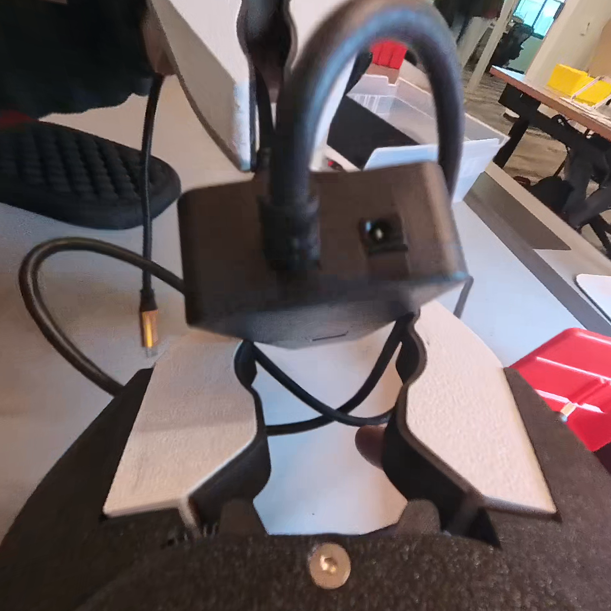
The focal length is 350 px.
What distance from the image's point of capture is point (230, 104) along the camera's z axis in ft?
0.324

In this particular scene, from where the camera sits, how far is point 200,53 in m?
0.098

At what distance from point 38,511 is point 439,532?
0.067 meters

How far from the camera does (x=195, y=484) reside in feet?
0.209

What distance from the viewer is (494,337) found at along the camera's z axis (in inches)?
12.81

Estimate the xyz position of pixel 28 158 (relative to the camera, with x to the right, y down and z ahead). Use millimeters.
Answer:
(-244, -128, 337)

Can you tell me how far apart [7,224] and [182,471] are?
330mm

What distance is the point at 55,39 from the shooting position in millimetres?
226

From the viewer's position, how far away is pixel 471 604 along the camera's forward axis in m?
0.042

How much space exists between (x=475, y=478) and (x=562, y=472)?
0.017m

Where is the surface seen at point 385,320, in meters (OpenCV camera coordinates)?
(0.023, 0.005, 0.097)

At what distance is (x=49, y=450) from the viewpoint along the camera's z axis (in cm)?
18.9

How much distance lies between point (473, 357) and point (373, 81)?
0.564 m

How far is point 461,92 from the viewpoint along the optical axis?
6.2 centimetres

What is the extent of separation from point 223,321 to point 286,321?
1.5cm

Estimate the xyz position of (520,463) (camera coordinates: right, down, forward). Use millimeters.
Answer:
(42, 31, 63)

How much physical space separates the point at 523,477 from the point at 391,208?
0.055 meters

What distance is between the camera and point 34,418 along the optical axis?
0.653 feet
